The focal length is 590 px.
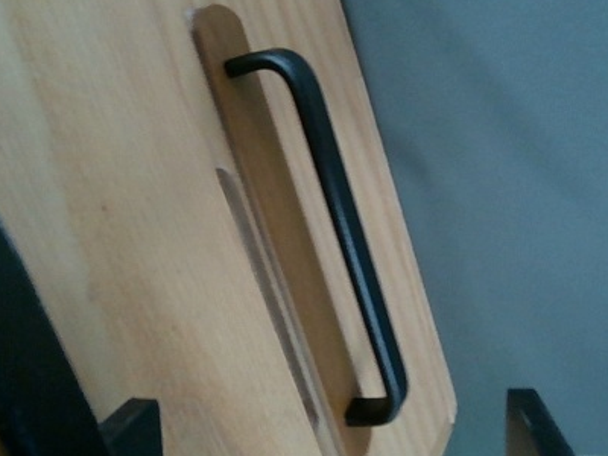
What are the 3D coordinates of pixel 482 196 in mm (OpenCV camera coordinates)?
(106, -18, 338)

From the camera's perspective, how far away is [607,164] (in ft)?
0.977

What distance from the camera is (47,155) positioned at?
0.513 feet

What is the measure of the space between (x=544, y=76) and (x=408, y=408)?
198 mm

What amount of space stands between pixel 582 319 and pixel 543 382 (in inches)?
2.11

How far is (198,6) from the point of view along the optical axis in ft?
0.710

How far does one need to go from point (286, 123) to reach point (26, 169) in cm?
12.6

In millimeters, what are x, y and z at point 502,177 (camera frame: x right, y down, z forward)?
(114, -29, 327)

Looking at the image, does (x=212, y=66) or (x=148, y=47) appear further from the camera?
(x=212, y=66)

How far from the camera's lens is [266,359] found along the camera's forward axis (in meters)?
0.226

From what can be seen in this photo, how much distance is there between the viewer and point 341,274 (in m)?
0.281

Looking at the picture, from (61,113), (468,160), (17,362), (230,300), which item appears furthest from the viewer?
(468,160)

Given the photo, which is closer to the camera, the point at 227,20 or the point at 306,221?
the point at 227,20

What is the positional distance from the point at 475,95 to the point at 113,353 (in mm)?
236

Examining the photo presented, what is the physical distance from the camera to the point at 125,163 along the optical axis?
178 mm

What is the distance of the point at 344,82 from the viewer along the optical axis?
1.030ft

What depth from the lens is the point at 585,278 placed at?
32.7cm

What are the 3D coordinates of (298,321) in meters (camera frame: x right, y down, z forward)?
(-0.002, 0.039, 0.247)

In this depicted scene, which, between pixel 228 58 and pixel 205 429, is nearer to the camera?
pixel 205 429

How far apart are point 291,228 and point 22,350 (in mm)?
151

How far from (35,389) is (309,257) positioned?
161 millimetres

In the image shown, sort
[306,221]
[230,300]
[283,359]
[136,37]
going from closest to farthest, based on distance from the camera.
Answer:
1. [136,37]
2. [230,300]
3. [283,359]
4. [306,221]

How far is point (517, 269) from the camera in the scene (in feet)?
1.132
